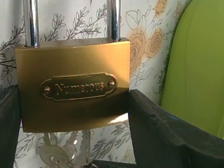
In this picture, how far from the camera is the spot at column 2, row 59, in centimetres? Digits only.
13.2
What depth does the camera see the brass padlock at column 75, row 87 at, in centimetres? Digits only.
13.5
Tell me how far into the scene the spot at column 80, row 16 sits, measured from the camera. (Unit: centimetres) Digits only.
16.8
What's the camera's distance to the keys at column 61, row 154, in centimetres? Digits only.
16.9
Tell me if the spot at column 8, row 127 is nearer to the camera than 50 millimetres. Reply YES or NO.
NO
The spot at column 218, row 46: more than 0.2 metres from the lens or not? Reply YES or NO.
YES
